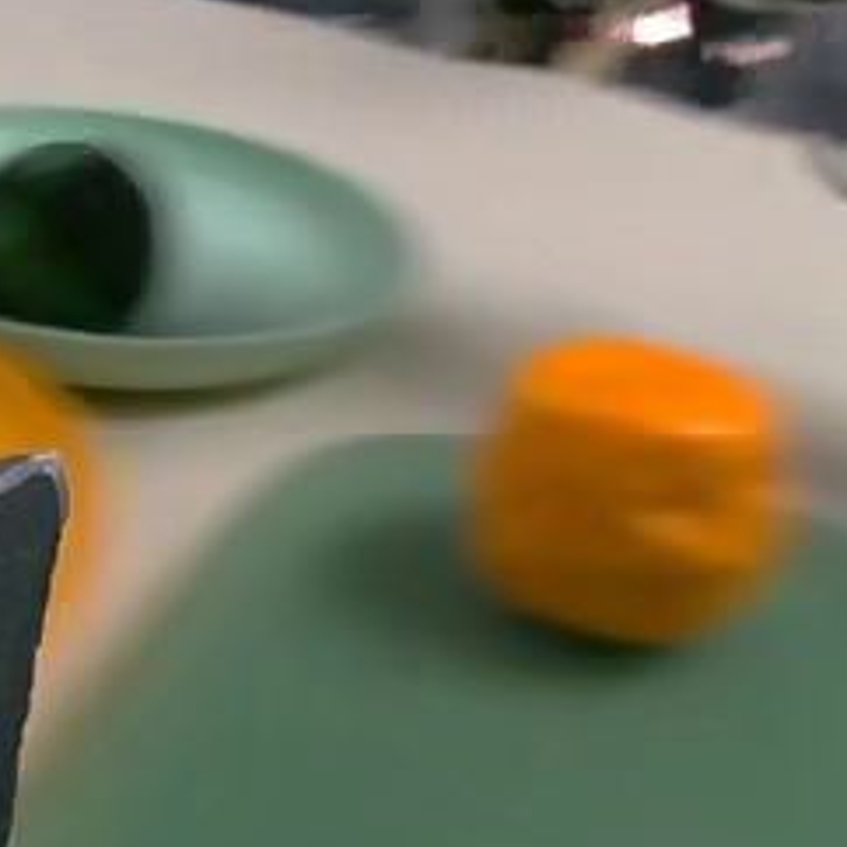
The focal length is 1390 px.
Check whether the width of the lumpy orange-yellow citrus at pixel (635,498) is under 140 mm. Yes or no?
Yes.
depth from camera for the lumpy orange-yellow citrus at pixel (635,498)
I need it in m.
0.281 m or so.
